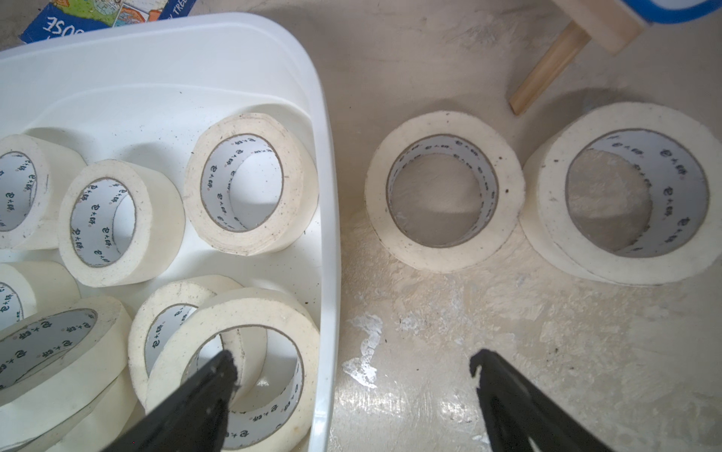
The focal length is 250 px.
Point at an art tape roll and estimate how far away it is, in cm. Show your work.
Location: (640, 121)
Endpoints: (621, 103), (621, 284)
Size in the image = 284 - 103 = 181 px
True size ≈ 11.5 cm
Depth = focal length · true size / size in the image = 250 · 11.5 / 181 = 15.9 cm
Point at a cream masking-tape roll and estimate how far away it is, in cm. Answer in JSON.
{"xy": [111, 182], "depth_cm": 25.7}
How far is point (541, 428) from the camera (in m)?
0.07
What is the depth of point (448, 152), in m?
0.22
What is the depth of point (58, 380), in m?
0.19
